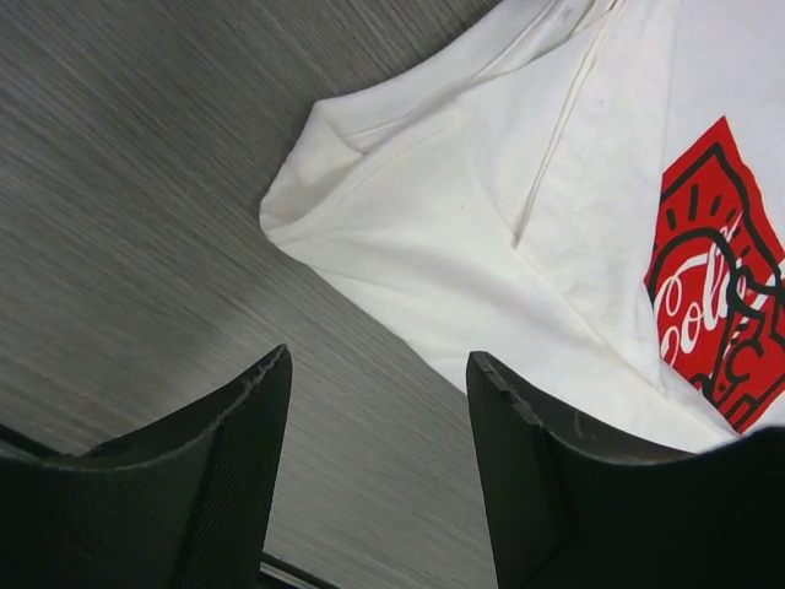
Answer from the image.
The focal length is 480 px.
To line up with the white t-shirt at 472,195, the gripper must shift right.
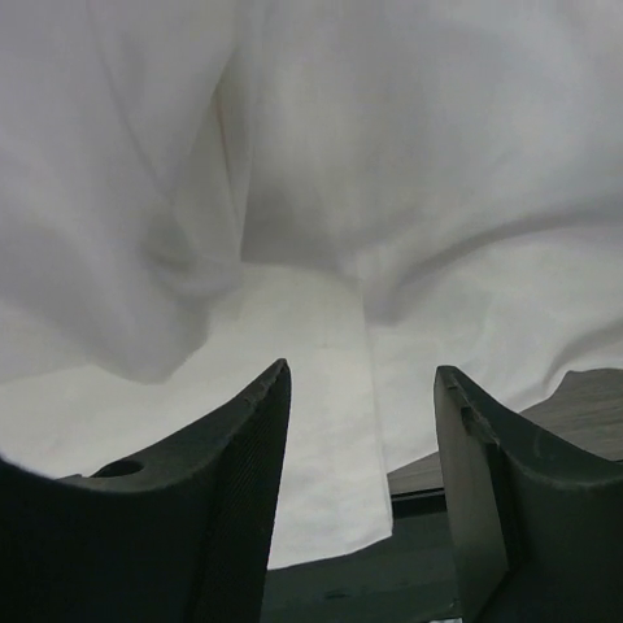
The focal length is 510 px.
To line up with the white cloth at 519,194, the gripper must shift right.
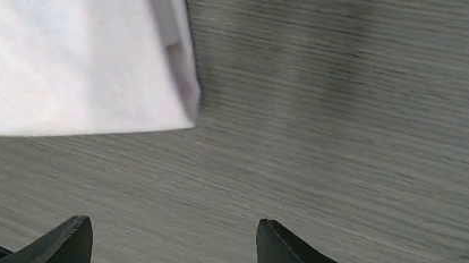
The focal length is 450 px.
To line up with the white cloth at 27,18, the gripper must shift left.
